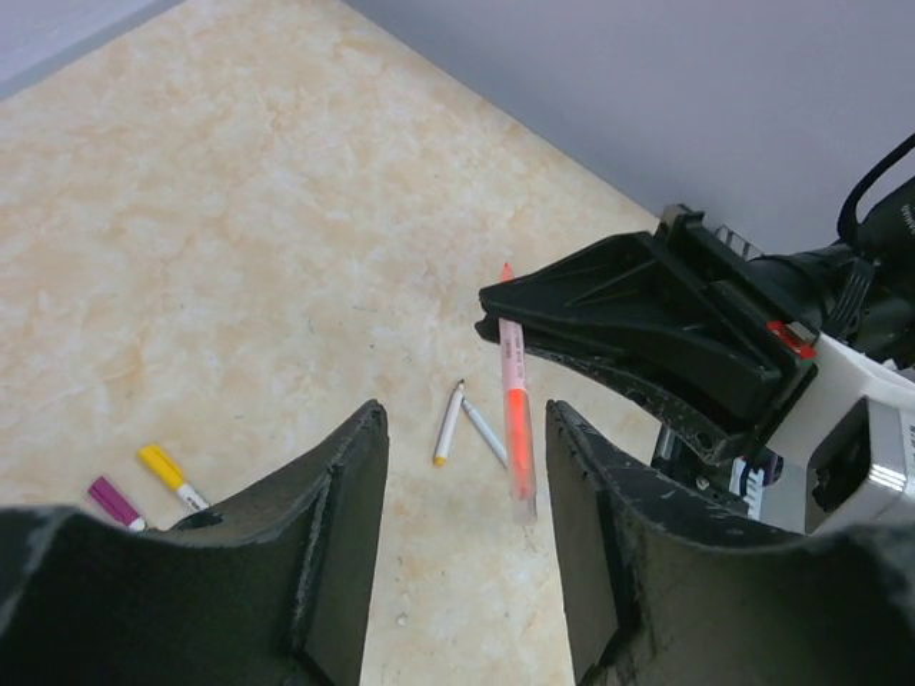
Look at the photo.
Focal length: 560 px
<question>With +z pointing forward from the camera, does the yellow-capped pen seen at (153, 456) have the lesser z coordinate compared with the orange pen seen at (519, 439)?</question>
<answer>no</answer>
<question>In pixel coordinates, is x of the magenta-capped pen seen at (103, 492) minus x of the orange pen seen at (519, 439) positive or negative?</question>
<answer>negative</answer>
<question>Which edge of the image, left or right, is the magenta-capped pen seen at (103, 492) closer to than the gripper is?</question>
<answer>left</answer>
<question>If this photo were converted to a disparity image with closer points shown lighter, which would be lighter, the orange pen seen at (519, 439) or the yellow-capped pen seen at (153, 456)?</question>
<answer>the orange pen</answer>
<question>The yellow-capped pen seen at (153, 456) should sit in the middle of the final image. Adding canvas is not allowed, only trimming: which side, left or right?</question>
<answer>right</answer>
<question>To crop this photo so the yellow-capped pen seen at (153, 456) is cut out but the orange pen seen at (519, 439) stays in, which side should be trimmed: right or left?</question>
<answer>left</answer>
